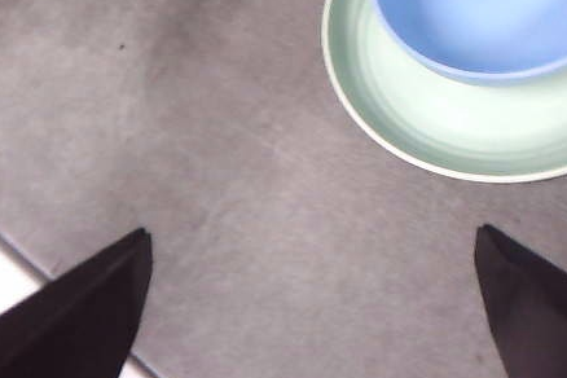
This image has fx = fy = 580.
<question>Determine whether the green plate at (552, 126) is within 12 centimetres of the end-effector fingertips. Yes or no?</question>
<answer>No.</answer>
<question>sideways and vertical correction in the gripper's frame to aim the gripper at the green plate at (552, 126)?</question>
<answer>12.8 centimetres right, then 5.2 centimetres down.</answer>
